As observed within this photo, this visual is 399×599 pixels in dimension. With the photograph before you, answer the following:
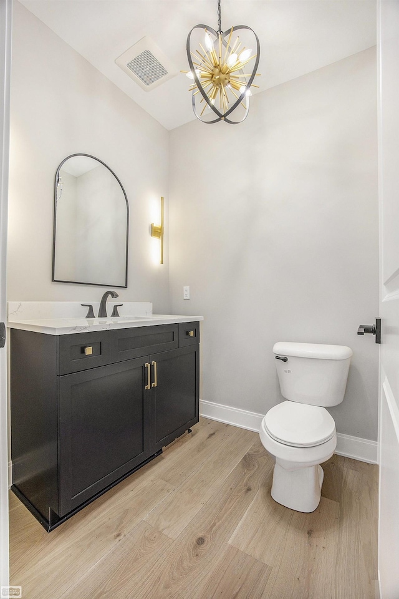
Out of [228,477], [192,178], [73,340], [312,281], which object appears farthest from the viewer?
[192,178]

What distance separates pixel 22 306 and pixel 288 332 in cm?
172

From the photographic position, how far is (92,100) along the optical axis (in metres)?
1.96

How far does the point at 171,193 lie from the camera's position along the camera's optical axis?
2676 millimetres

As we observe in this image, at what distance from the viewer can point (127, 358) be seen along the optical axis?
5.01 ft

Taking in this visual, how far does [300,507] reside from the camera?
139 cm

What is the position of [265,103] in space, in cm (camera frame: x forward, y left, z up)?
(215, -51, 151)

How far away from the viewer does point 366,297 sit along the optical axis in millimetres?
1777

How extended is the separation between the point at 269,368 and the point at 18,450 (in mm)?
1649

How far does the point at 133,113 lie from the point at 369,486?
10.1ft

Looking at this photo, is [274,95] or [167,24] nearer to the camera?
[167,24]

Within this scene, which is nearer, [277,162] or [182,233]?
[277,162]

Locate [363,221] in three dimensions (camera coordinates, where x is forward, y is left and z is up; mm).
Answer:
(1789, -1057, 499)

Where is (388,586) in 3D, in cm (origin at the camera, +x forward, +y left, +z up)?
(51, -35, -53)

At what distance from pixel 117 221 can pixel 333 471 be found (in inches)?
88.6

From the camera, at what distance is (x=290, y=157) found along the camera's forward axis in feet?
6.70

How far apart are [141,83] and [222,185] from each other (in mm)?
938

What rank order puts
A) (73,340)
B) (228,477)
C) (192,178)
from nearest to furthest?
(73,340), (228,477), (192,178)

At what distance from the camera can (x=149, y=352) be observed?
1.68 m

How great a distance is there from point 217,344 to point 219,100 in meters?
2.00

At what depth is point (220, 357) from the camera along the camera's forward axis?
7.76 ft

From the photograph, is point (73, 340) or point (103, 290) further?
point (103, 290)

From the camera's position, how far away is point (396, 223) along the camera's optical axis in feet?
1.69
